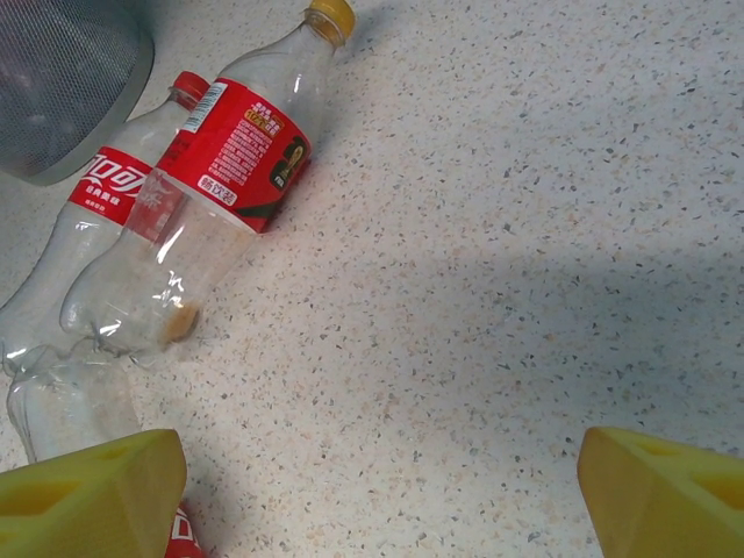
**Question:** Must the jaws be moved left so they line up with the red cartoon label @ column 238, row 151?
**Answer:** Yes

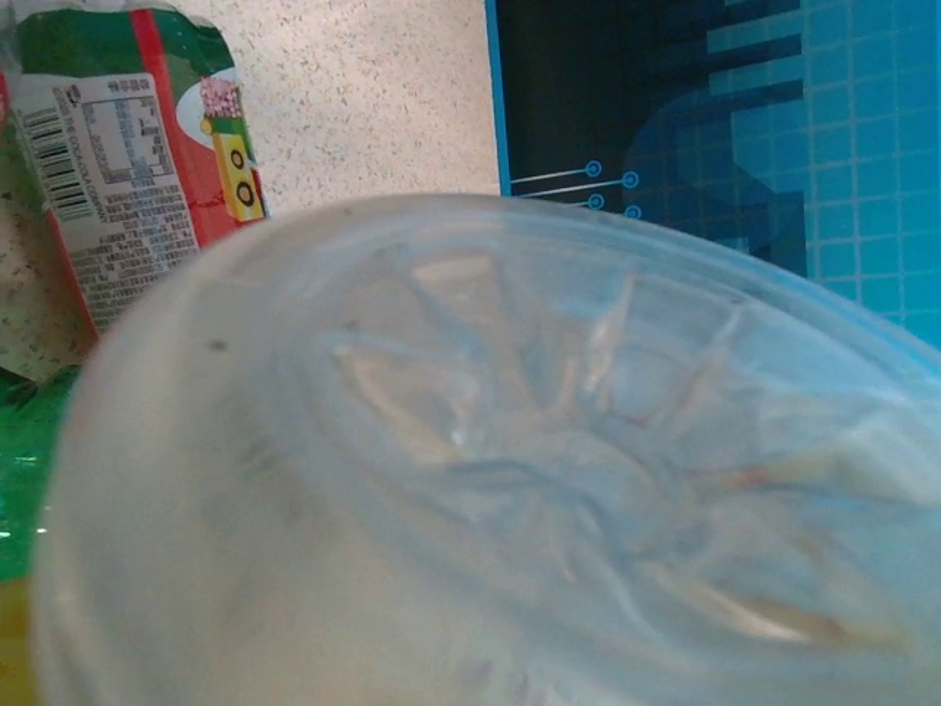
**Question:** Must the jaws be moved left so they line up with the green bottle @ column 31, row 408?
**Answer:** Yes

